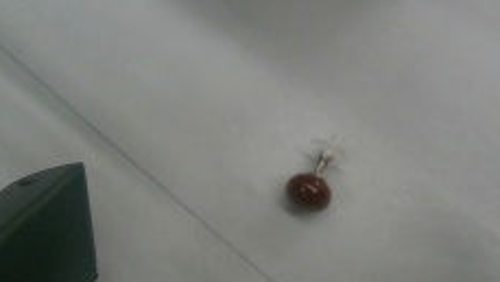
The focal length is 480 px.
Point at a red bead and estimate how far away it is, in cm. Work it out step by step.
Location: (308, 189)
Opposite edges: (290, 182), (327, 200)
Apparent size = sqrt((327 - 290)**2 + (200 - 182)**2) = 41 px
Physical size ~ 1.0 cm
Depth = focal length * physical size / apparent size = 480 * 1.0 / 41 = 11.7 cm
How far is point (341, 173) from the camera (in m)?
0.13
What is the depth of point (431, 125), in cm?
13.0
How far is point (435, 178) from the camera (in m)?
0.12
